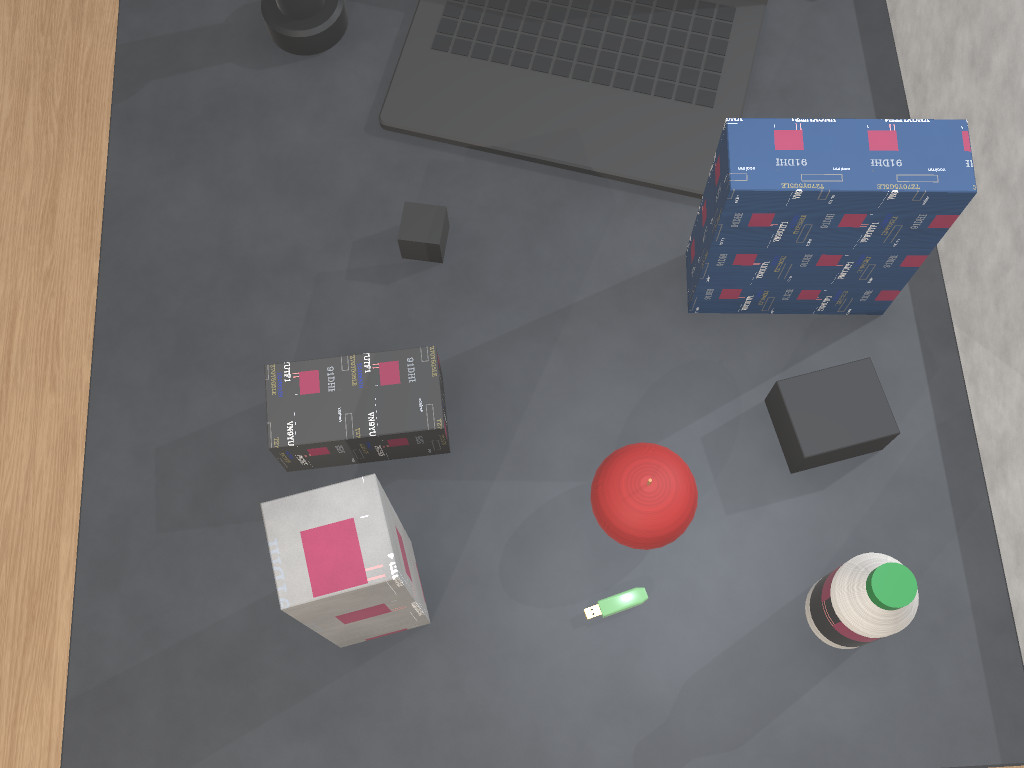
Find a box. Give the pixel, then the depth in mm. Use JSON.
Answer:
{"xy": [831, 415], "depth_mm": 842}

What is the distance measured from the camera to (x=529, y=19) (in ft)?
3.318

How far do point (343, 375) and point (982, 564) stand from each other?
517mm

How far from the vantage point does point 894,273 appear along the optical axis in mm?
844

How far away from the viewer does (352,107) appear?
998mm

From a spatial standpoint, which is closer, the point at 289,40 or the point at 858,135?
the point at 858,135

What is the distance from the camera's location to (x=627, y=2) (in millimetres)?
1017

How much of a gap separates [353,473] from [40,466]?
114.8cm

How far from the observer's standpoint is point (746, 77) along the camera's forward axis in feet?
3.240

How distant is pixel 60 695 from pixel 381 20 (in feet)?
3.973

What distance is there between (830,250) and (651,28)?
1.051 feet

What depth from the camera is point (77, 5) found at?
213.1 centimetres

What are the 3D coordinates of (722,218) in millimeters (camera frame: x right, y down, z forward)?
(148, -116, 765)

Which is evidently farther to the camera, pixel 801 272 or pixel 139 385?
pixel 139 385

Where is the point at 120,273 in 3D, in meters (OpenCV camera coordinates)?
(-0.340, -0.096, 0.946)

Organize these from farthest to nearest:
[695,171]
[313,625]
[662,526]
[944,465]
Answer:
[695,171] > [944,465] > [662,526] > [313,625]

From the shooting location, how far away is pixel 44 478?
5.950 feet

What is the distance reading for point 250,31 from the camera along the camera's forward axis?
102.8 cm
